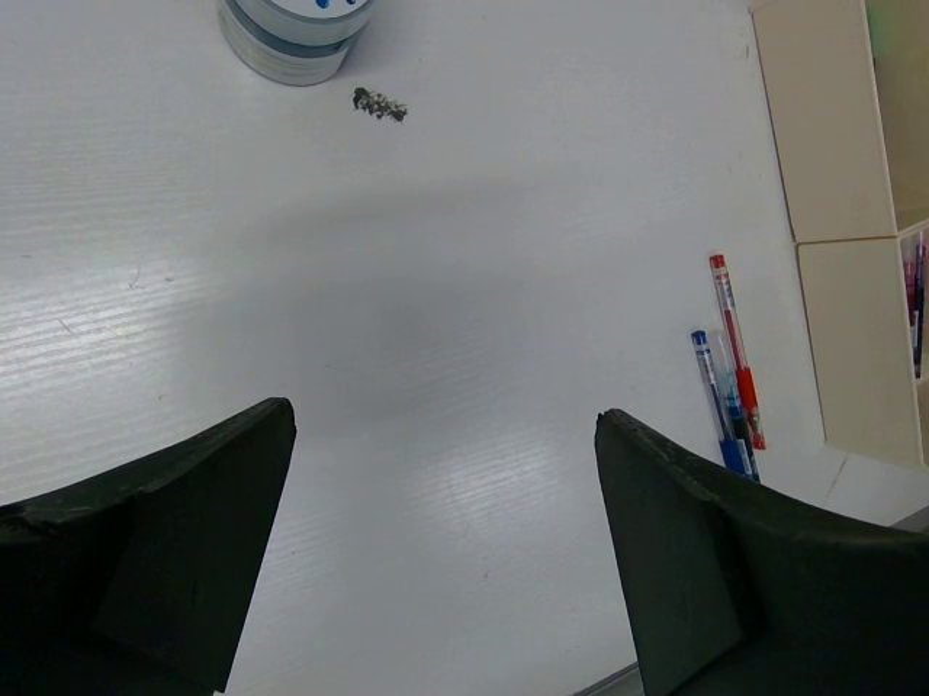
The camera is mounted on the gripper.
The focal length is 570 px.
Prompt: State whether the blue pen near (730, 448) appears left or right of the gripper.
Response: right

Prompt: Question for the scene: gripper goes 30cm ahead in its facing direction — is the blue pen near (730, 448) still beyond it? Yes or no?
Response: No

